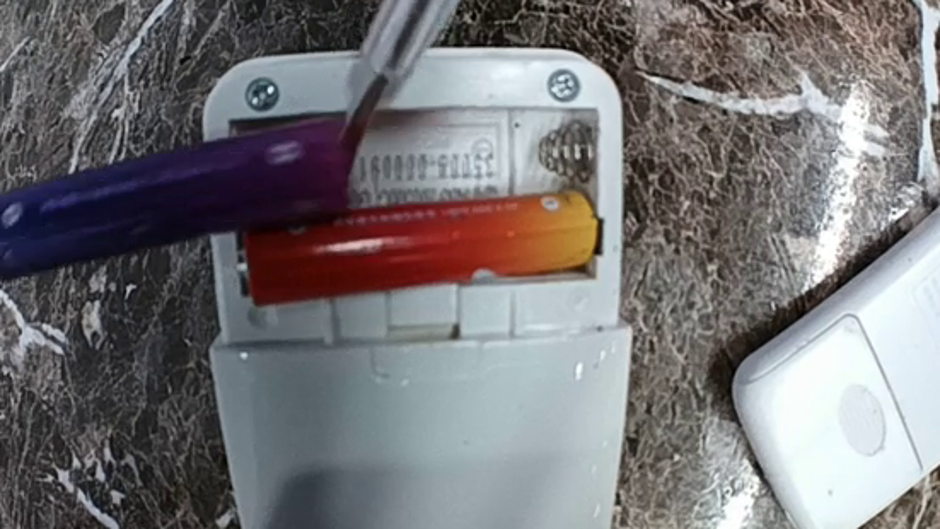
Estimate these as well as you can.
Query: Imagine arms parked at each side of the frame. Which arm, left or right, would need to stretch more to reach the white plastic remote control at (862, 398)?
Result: Left
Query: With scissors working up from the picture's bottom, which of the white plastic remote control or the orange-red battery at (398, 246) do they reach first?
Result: The white plastic remote control
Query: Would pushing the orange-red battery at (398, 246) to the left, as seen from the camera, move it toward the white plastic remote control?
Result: No
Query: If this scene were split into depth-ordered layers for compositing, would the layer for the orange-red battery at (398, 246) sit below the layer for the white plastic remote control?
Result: No
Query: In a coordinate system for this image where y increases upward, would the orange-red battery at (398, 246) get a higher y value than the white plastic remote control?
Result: Yes
